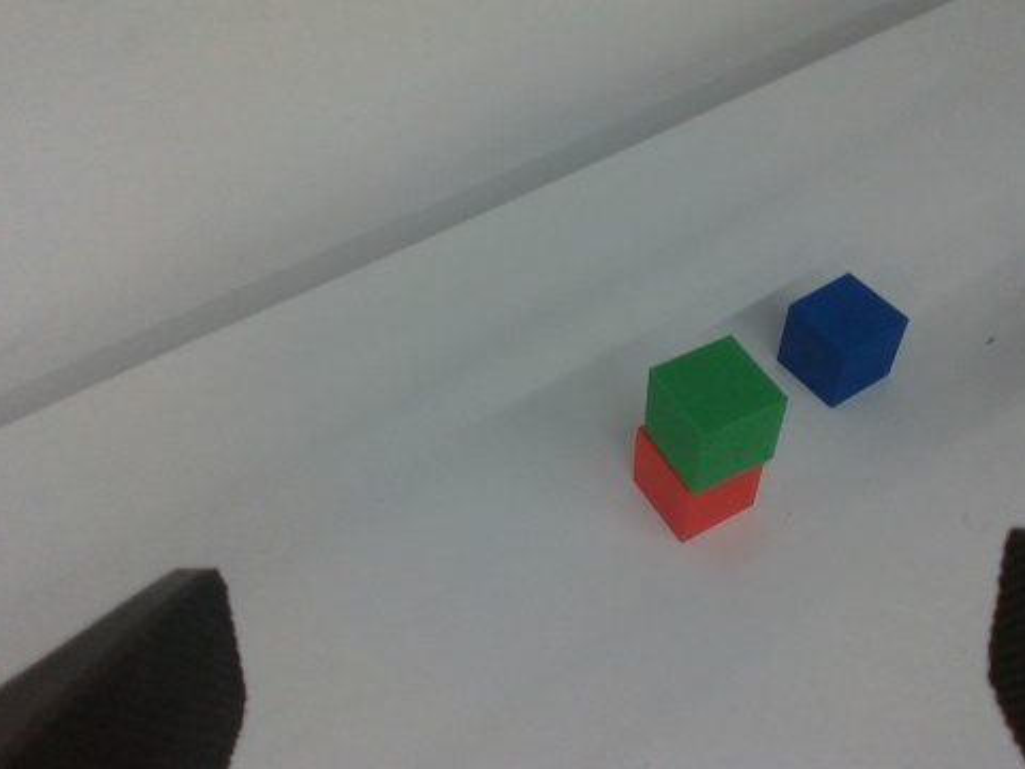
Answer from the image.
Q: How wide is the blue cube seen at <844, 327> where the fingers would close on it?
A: 0.070 m
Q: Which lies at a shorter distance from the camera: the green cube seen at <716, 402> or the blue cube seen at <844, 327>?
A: The green cube
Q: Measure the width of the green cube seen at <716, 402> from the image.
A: 0.069 m
